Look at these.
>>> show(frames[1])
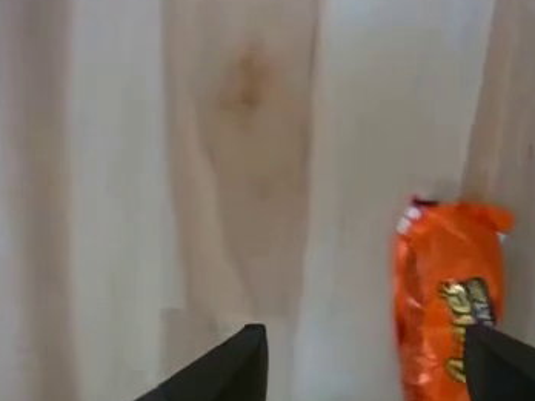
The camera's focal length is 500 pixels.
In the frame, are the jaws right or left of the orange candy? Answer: left
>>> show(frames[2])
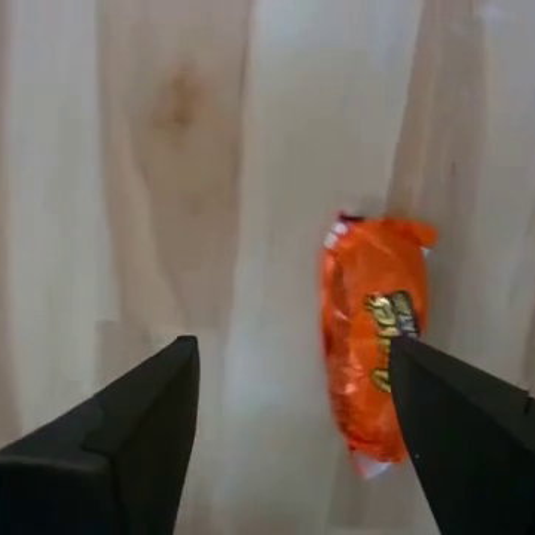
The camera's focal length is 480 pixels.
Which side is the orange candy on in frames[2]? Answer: right
